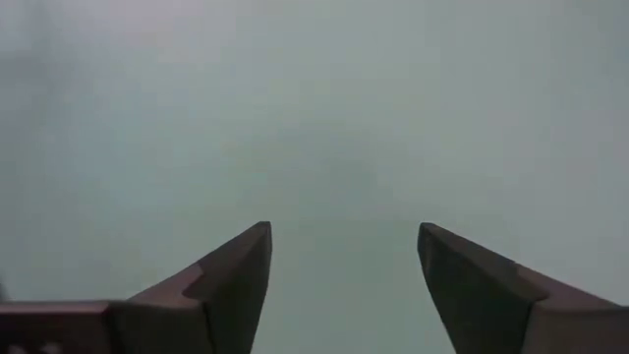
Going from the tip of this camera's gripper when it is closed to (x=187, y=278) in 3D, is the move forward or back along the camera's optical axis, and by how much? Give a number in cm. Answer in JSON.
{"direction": "back", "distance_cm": 4.3}

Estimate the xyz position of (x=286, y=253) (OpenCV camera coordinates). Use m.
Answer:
(-0.017, 0.040, 0.172)

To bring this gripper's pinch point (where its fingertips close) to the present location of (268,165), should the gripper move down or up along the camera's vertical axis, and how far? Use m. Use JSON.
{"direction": "up", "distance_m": 0.027}

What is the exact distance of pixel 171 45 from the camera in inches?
6.99

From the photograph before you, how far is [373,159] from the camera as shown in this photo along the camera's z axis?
0.561 ft

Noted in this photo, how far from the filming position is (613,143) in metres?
0.164

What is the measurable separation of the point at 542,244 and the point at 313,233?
121 mm

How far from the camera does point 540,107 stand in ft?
0.547

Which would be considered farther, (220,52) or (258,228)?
(220,52)

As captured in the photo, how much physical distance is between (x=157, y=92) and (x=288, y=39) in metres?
0.079

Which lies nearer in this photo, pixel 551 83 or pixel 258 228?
pixel 258 228

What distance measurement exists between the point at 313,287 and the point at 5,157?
19.0cm

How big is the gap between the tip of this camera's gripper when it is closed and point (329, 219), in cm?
6.2

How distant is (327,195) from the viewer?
17.2 cm

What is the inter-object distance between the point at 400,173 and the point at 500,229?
6.0 cm

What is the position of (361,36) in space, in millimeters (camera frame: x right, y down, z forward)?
(24, -78, 172)

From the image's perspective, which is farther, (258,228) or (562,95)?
(562,95)

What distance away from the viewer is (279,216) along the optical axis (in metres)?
0.173

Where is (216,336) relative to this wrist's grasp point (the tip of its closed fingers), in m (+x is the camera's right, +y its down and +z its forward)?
(-0.030, 0.012, -0.047)

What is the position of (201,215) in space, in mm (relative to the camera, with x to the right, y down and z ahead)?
(-63, 20, 175)

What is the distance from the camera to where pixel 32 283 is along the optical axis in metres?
0.178

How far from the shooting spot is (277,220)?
0.173 meters

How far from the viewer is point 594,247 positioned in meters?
0.164

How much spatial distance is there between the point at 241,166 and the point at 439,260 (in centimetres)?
11.8

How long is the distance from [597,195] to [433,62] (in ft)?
0.360
